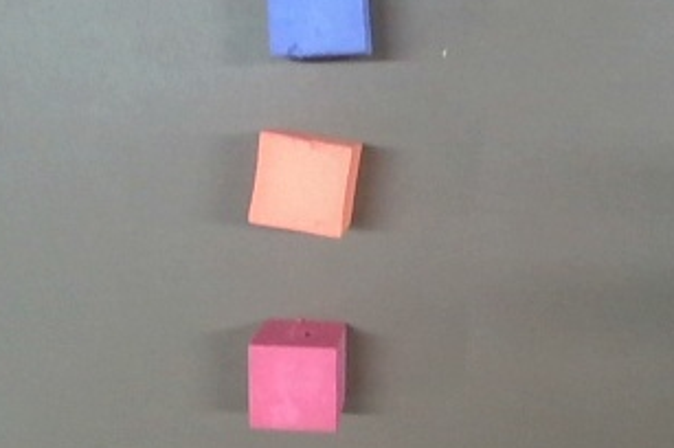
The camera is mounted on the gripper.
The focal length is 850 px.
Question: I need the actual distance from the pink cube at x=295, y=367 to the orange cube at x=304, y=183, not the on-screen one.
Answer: About 0.125 m.

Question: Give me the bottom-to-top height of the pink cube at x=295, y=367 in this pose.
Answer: About 0.056 m.

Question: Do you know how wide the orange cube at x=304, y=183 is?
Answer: About 0.064 m.

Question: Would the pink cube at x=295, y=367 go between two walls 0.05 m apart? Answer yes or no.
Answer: No.

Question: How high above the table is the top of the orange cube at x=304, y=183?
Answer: About 0.056 m.

